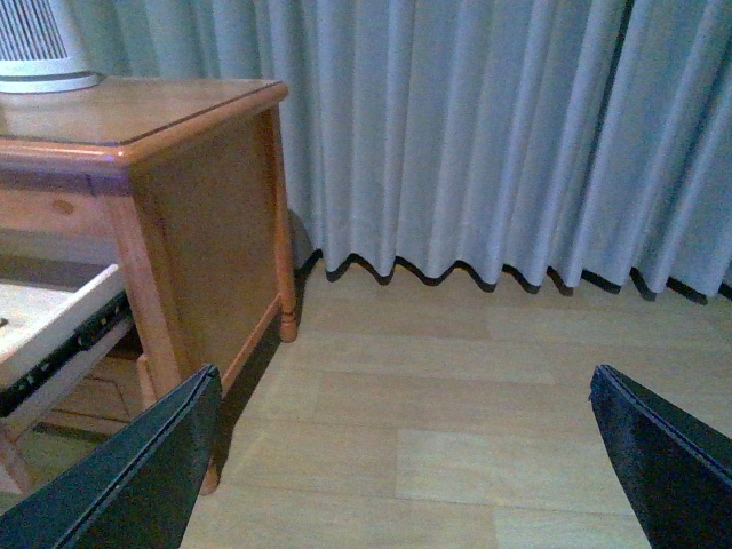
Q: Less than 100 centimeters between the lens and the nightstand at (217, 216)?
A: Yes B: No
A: A
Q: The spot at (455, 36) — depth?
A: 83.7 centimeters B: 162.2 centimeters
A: A
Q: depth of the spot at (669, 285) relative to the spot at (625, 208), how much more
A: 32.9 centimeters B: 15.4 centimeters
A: B
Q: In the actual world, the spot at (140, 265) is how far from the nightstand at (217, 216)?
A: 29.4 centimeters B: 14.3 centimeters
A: B
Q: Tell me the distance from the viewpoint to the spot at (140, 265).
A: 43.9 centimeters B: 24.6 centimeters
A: A
